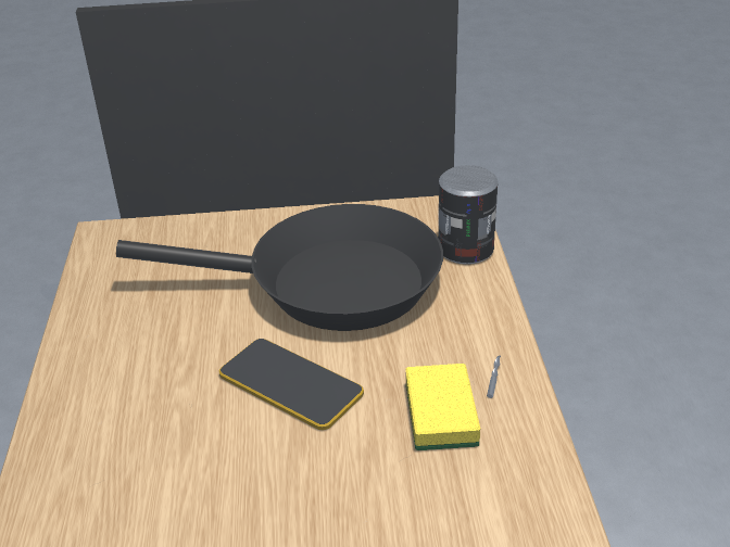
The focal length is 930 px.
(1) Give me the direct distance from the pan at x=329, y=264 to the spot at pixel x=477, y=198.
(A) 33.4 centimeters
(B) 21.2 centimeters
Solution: (B)
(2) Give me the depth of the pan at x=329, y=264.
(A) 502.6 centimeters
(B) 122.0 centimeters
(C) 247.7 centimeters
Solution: (B)
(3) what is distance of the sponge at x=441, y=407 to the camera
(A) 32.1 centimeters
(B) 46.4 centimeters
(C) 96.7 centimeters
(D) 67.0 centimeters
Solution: (C)
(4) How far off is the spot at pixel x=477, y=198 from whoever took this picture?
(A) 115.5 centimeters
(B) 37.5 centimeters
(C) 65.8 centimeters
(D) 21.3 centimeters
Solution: (A)
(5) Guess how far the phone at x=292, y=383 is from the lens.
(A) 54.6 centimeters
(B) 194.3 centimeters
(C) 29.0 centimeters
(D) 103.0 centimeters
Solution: (D)
